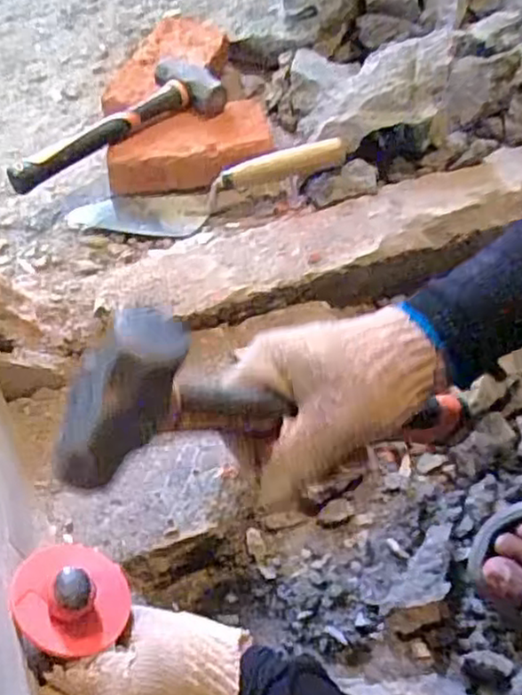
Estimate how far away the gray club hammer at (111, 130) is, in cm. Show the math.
Edge pixels: (5, 172), (222, 82)
True size across the view ≈ 28.7 cm
Size in the image = √((222 − 5)² + (172 − 82)²) = 235 px
Focal length ≈ 690 px
Distance from the camera = focal length × true size ÷ size in the image = 690 × 28.7 ÷ 235 = 84.3 cm
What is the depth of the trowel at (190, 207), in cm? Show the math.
Edge pixels: (70, 227), (348, 149)
True size across the view ≈ 33.9 cm
Size in the image = √((348 − 70)² + (227 − 149)²) = 289 px
Distance from the camera = focal length × true size ÷ size in the image = 690 × 33.9 ÷ 289 = 80.9 cm
